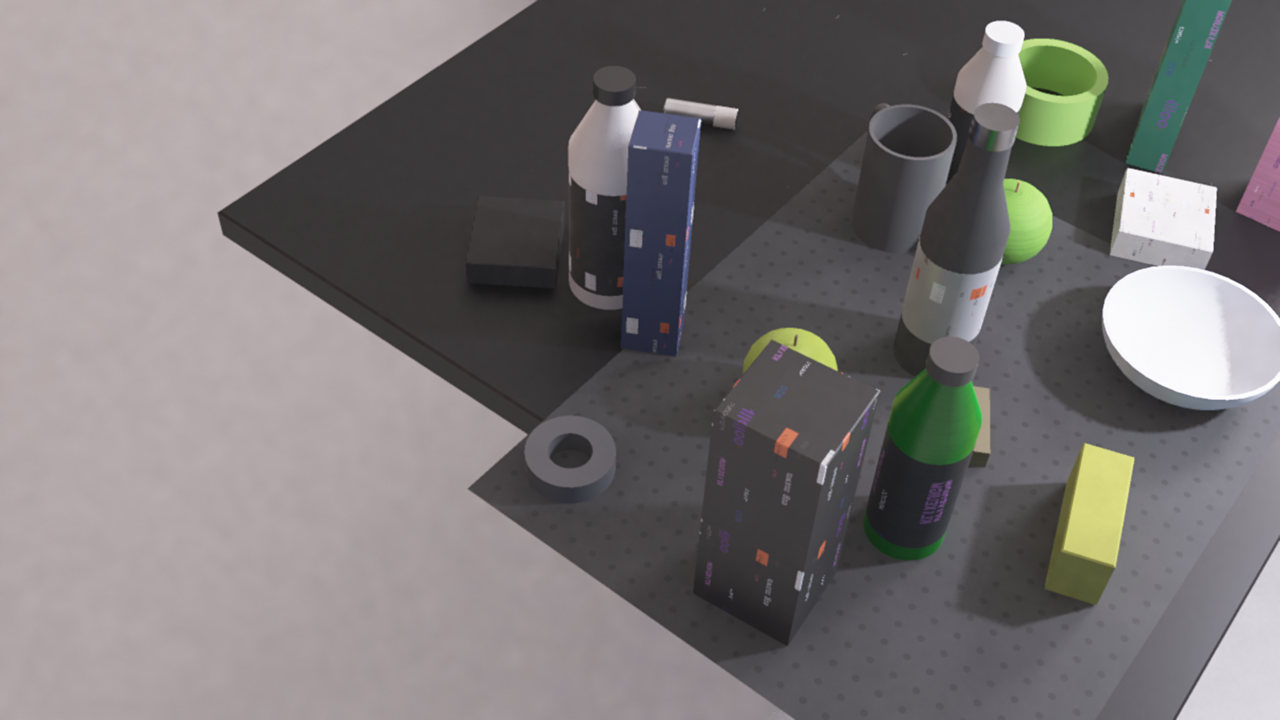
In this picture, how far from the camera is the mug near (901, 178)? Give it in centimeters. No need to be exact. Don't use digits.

one hundred twelve centimetres

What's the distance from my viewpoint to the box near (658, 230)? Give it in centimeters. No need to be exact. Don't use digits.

one hundred centimetres

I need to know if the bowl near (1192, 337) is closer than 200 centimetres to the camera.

yes

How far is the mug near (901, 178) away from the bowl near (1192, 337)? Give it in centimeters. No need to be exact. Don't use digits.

twenty-six centimetres

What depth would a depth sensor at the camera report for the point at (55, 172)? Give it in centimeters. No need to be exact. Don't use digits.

two hundred forty-one centimetres

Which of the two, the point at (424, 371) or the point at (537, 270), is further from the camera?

the point at (424, 371)

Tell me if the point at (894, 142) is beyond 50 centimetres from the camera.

yes

